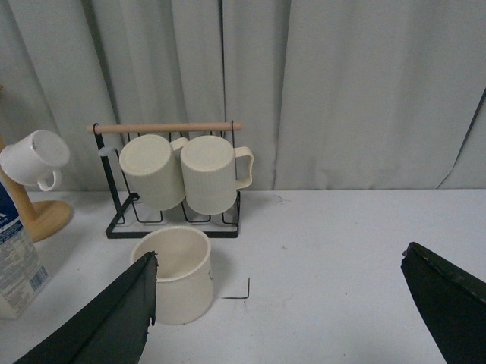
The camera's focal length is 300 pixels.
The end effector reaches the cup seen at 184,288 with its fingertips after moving seven centimetres left, twenty centimetres down and sixteen centimetres forward.
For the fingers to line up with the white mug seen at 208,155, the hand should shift six centimetres left.
